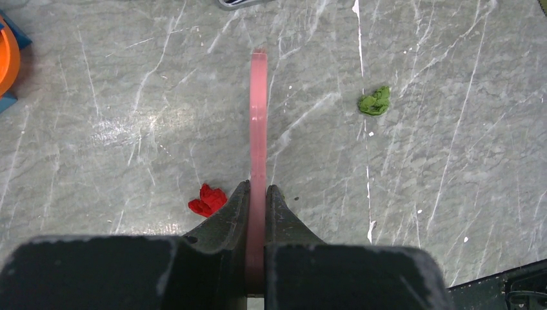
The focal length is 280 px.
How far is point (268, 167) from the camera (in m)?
0.339
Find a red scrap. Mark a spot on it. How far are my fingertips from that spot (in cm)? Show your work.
Where the fingertips would meet: pixel (261, 189), depth ≈ 14.9 cm
Red scrap: pixel (206, 206), depth ≈ 30.3 cm
Ahead = object depth - fingertip depth = 30.3 - 14.9 = 15.4 cm
Right of the fingertips ≈ -6.6 cm
Down from the fingertips ≈ 3.6 cm
Total distance = sqrt(ahead^2 + right^2 + down^2) = sqrt(15.4^2 + (-6.6)^2 + 3.6^2) = 17.1 cm
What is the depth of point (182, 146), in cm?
31.0
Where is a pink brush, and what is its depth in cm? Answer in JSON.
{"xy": [258, 217], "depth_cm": 10.1}
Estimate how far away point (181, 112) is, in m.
0.307
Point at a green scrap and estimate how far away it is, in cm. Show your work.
Position in the image: (373, 104)
Edge pixels: (360, 110), (389, 97)
Apparent span = sqrt((389 - 360)^2 + (110 - 97)^2) = 32 px
Actual span ≈ 3.9 cm
Depth = focal length * actual span / apparent span = 280 * 3.9 / 32 = 34.1 cm
